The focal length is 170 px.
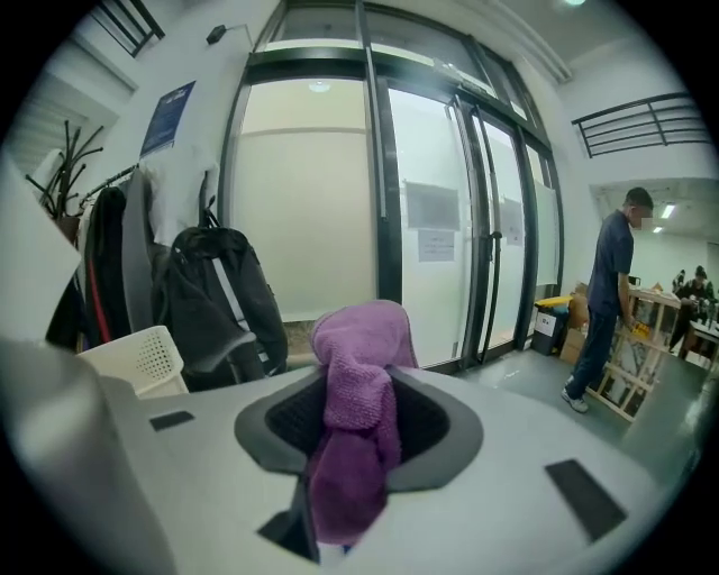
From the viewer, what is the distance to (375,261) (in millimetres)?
1008

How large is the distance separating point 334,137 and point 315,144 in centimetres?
13.0

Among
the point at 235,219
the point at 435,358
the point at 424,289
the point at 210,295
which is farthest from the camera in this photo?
the point at 435,358

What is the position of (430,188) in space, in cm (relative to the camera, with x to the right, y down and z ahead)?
(49.1, -65.2, 99.4)

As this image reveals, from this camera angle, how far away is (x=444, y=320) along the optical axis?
3.939ft

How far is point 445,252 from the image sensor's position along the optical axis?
1.094 m

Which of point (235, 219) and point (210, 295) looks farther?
point (235, 219)

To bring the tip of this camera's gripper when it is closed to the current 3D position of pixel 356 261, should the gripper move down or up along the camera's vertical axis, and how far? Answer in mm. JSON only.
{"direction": "up", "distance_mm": 198}

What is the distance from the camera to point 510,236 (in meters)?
1.170

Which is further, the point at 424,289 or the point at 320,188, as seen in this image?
the point at 424,289

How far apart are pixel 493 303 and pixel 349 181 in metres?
1.414

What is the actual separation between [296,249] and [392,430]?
0.985 meters

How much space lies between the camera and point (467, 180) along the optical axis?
103.0 centimetres

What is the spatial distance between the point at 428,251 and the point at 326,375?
3.694ft

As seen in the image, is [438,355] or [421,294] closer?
[421,294]

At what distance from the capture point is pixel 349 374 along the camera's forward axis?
0.293 ft

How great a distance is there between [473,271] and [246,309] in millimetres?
1403

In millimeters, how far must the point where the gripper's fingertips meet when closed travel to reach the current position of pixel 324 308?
955

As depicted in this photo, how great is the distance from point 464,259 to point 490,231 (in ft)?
1.080

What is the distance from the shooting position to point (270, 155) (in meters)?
0.818

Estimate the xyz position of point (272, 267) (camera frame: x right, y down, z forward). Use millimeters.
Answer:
(-505, -103, 940)

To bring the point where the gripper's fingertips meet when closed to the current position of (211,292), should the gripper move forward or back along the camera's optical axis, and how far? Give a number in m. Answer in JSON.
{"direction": "forward", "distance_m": 0.290}

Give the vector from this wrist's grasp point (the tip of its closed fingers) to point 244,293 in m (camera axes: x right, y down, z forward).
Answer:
(-0.328, -0.028, 0.340)

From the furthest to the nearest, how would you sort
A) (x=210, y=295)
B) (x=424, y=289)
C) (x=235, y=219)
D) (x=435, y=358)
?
(x=435, y=358) > (x=424, y=289) > (x=235, y=219) > (x=210, y=295)

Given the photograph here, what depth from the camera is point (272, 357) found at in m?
0.478

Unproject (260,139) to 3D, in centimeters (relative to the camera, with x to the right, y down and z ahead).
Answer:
(-61.7, -92.1, 78.4)

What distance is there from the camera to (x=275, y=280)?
95.6 cm
